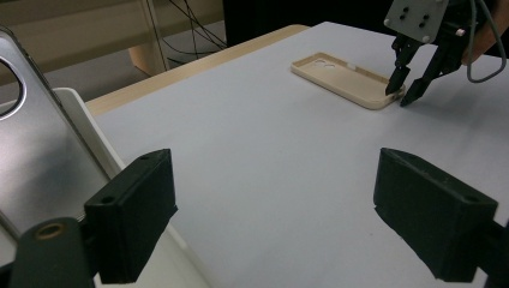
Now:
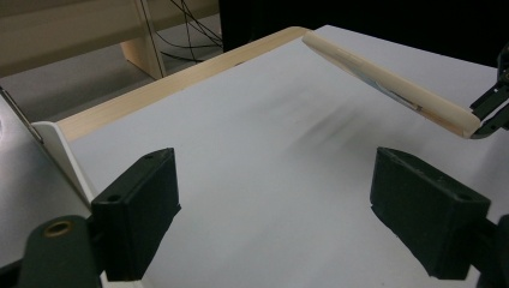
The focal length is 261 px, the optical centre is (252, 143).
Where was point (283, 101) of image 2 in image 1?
[281, 86]
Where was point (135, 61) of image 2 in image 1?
[142, 67]
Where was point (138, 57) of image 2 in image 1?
[145, 62]
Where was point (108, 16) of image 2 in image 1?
[118, 22]
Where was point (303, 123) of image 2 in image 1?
[298, 103]
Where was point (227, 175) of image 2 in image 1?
[226, 147]
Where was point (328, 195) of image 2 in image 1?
[319, 162]
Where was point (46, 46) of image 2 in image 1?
[58, 51]
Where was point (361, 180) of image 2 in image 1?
[352, 150]
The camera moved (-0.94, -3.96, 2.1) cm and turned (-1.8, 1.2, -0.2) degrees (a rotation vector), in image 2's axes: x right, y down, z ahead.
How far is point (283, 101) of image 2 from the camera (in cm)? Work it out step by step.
Same point in image 1: (281, 86)
Lens distortion: small
Corrected for the turn = (281, 86) rotated by (1.8, -1.2, 0.2) degrees = (276, 78)
Parallax in y = 78 - 101 = -23 px
Pixels from centre = 78 - 143 = -65 px
Depth = (focal length × move down - pixels from centre × move ahead) / parallax = (261 × (-3.96) - (-65) × 2.1) / (-23) = (-1033.56 - (-136.5)) / (-23) = -897.06 / (-23) = 39.0 cm
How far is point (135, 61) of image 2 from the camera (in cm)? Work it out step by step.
Same point in image 1: (142, 67)
Lens distortion: small
Corrected for the turn = (142, 67) rotated by (1.8, -1.2, 0.2) degrees = (135, 57)
Parallax in y = 57 - 61 = -4 px, too small to triangulate
Estimated depth ≈ 193.0 cm
